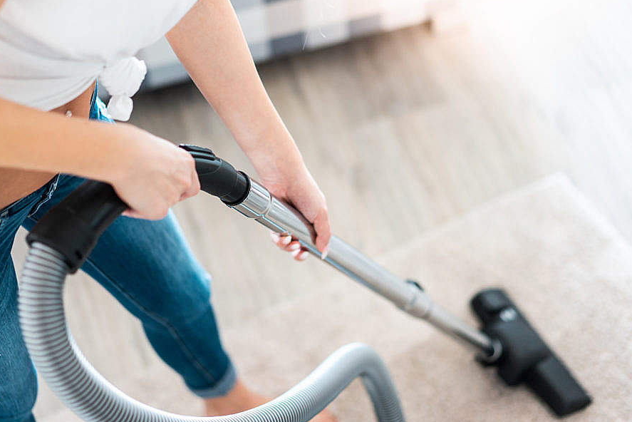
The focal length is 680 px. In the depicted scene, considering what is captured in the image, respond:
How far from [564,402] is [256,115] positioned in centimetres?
85

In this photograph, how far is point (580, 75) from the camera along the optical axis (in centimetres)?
190

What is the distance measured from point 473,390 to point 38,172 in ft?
3.15

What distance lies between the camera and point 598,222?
1573 millimetres

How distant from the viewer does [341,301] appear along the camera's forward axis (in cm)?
148

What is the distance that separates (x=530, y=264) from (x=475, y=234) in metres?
0.14

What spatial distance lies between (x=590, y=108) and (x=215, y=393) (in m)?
1.26

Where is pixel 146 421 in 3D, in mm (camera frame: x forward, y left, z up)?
(617, 156, -194)

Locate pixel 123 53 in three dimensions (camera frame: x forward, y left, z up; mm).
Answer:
(663, 190, 156)

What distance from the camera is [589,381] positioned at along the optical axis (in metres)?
1.35

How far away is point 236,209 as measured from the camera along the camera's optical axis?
2.61 feet

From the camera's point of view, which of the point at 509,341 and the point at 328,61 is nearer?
the point at 509,341

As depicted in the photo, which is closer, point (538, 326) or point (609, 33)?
point (538, 326)

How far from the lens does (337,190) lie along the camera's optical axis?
5.48ft

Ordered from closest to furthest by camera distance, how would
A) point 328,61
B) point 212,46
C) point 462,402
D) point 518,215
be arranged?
point 212,46
point 462,402
point 518,215
point 328,61

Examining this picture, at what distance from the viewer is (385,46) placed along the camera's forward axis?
1.96 meters

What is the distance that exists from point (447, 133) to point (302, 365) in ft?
2.47

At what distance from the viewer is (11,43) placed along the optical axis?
0.57 m

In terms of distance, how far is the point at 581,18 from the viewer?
6.67ft

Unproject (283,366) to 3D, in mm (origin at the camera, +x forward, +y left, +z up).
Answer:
(1395, 68, -320)

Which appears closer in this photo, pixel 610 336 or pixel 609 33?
pixel 610 336

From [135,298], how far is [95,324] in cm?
51

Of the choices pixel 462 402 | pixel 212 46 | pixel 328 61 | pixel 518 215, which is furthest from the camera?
pixel 328 61
